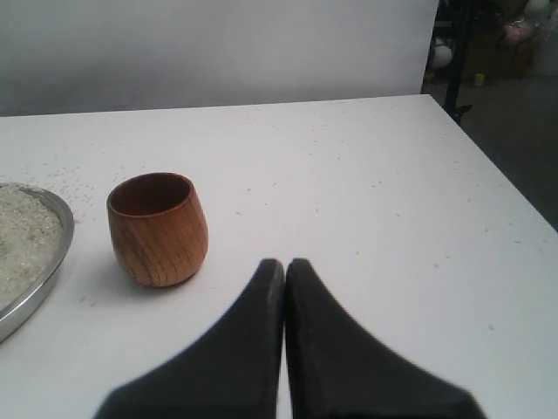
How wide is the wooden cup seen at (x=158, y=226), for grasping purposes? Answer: Roughly 7.2 cm.
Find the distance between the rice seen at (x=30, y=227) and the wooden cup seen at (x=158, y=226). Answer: Roughly 15.8 cm.
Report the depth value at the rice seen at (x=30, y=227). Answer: Roughly 39.5 cm.
